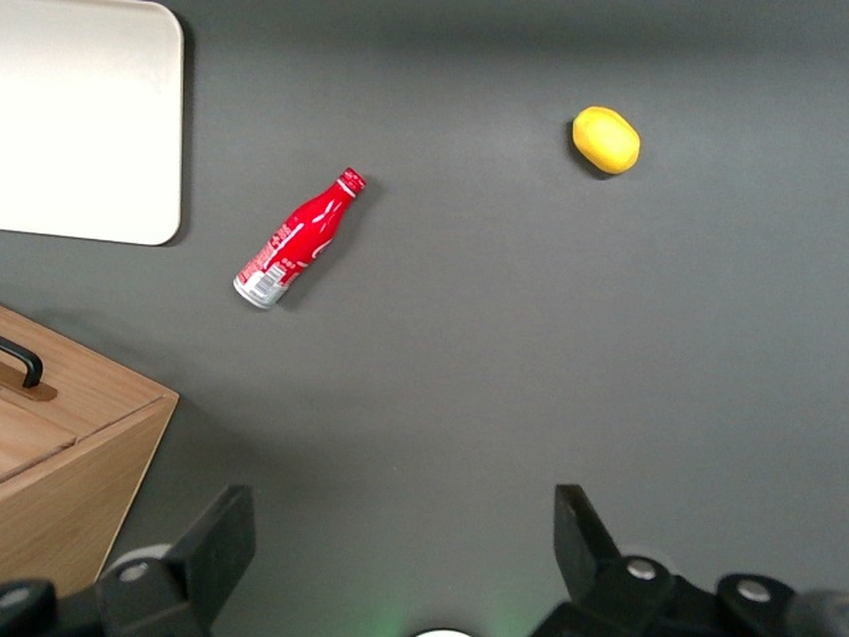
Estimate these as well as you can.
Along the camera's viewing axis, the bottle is twenty-two inches out.
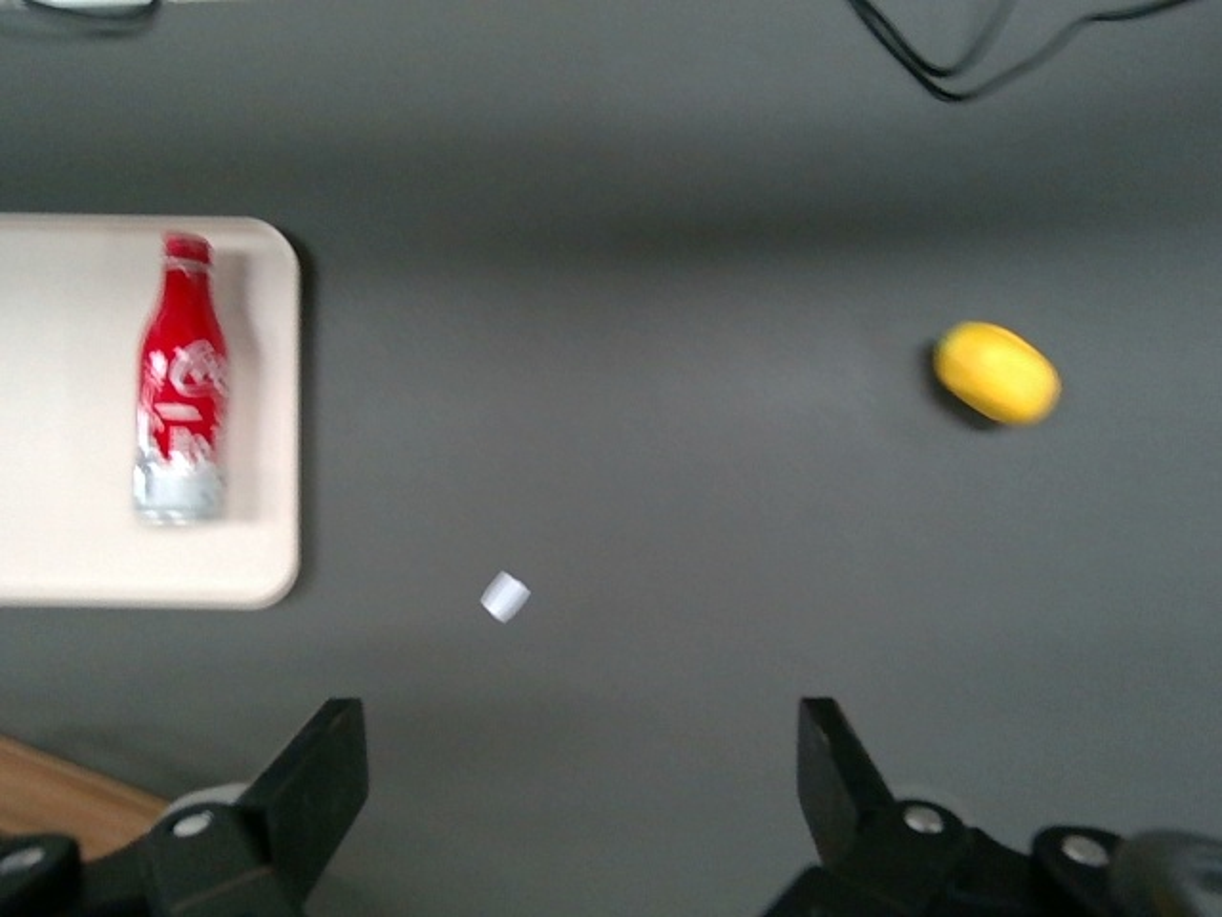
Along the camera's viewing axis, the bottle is nineteen inches out.
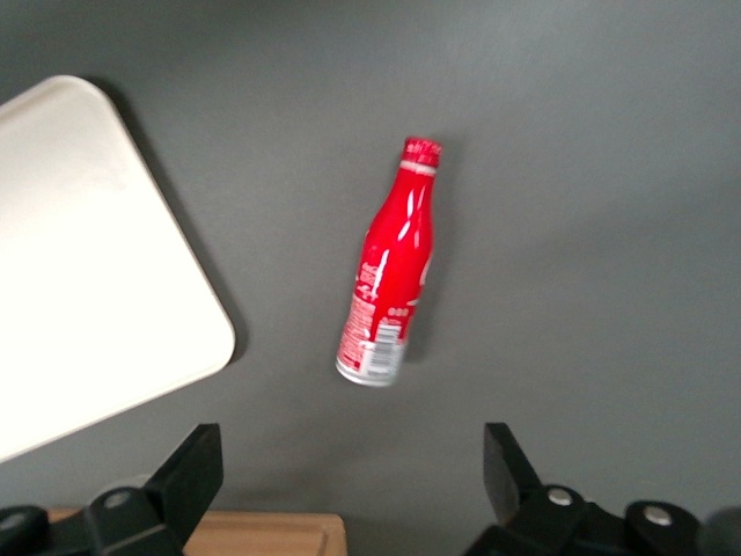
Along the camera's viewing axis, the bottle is twelve inches out.
